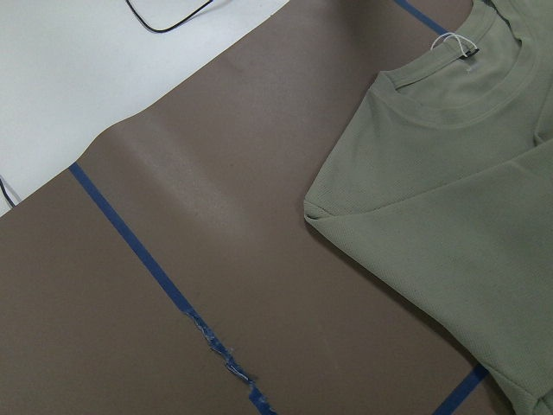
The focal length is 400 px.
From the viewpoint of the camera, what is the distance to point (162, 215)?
0.392 metres

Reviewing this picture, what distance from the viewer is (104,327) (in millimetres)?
359

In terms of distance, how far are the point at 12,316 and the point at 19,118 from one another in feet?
1.069

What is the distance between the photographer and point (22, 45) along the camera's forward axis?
0.611 m

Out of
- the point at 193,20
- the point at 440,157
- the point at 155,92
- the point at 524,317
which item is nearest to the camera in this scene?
the point at 524,317

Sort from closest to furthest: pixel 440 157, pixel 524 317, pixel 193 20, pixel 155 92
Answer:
pixel 524 317
pixel 440 157
pixel 155 92
pixel 193 20

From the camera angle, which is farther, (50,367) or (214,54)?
(214,54)

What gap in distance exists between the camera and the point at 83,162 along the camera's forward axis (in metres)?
0.416

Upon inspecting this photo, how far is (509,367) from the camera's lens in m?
0.321

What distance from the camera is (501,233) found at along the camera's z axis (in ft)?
1.197

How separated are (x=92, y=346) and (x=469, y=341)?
1.061ft

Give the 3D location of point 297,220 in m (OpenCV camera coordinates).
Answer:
(0.020, 0.010, 0.383)

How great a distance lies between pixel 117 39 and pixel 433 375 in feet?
1.990

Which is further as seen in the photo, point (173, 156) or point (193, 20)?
point (193, 20)

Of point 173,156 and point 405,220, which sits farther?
point 173,156

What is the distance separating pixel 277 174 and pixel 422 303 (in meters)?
0.179

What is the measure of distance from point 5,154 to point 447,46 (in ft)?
1.890

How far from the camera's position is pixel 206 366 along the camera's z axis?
34.3cm

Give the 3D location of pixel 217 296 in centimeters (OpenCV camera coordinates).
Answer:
(-5.4, 7.8, 36.2)

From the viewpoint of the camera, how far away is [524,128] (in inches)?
15.80

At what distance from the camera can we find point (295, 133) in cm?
41.5

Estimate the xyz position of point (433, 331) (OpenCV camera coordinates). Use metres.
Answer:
(0.133, 0.104, 0.342)

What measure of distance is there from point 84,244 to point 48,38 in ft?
1.338
